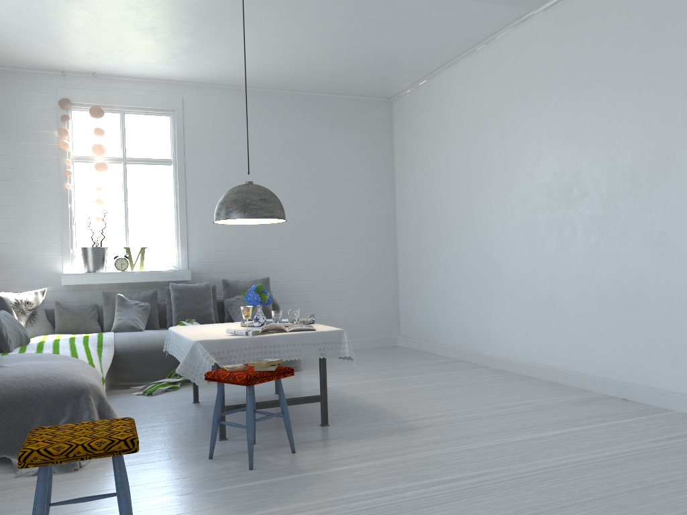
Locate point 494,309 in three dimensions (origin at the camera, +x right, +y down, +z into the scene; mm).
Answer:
(1703, 464, 6697)

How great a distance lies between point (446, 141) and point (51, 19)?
4.55 meters

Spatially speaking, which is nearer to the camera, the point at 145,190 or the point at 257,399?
the point at 257,399

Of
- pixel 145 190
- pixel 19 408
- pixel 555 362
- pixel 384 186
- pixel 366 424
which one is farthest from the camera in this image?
pixel 384 186

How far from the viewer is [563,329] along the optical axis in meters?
5.70

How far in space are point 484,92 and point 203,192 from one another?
3761 mm

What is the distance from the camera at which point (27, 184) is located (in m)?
7.09

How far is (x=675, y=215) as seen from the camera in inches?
179

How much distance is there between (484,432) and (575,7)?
12.9 ft

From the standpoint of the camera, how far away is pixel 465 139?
7.13m

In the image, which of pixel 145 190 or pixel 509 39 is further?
pixel 145 190

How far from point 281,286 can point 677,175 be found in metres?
5.13

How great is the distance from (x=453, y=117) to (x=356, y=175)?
1.84 metres

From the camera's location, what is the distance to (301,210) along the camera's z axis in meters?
8.37

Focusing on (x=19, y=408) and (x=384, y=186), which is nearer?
(x=19, y=408)

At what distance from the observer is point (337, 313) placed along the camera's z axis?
337 inches

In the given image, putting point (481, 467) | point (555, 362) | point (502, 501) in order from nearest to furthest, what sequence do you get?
point (502, 501) < point (481, 467) < point (555, 362)

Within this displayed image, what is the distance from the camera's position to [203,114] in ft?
25.8

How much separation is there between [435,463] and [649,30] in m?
3.76

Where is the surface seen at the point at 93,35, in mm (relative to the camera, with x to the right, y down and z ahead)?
(-2587, -2414, 6158)

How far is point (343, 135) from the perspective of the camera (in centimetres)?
862

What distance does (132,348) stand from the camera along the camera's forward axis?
6231 millimetres

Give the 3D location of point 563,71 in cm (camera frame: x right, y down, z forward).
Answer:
(207, -185, 559)
